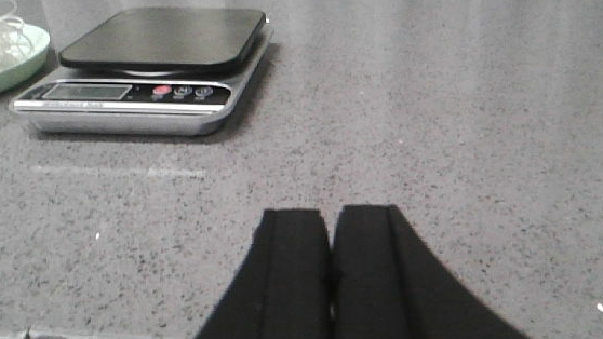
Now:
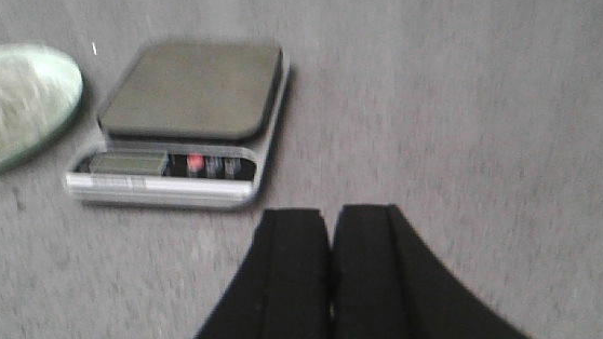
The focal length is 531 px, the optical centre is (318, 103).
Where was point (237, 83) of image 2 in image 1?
[214, 33]
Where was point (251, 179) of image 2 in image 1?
[223, 103]
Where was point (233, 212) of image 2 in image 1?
[201, 136]
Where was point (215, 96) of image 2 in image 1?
[190, 41]
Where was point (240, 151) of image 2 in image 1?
[213, 84]
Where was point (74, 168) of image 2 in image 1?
[25, 97]
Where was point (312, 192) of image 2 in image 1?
[293, 127]
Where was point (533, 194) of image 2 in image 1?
[541, 125]
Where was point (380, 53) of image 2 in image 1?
[369, 34]
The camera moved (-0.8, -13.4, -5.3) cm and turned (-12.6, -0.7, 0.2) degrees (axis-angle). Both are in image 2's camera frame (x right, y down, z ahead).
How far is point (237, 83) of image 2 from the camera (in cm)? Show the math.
In image 1: (214, 33)
Lens distortion: small
Without the rotation = (214, 33) rotated by (12.6, 0.7, -0.2) degrees = (215, -91)
Disparity in y = -91 - 83 = -174 px
Pixels from centre = -91 - 103 = -194 px
Depth = (focal length × move down - pixels from centre × move ahead) / disparity = (531 × (-13.4) - (-194) × (-5.3)) / (-174) = (-7115.4 - 1028.2) / (-174) = -8143.6 / (-174) = 46.8 cm
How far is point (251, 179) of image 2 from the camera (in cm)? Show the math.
In image 1: (223, 103)
Lens distortion: small
Without the rotation = (223, 103) rotated by (12.6, 0.7, -0.2) degrees = (227, -15)
Disparity in y = -15 - 179 = -194 px
Pixels from centre = -15 - 103 = -118 px
Depth = (focal length × move down - pixels from centre × move ahead) / disparity = (531 × (-13.4) - (-118) × (-5.3)) / (-194) = (-7115.4 - 625.4) / (-194) = -7740.8 / (-194) = 39.9 cm
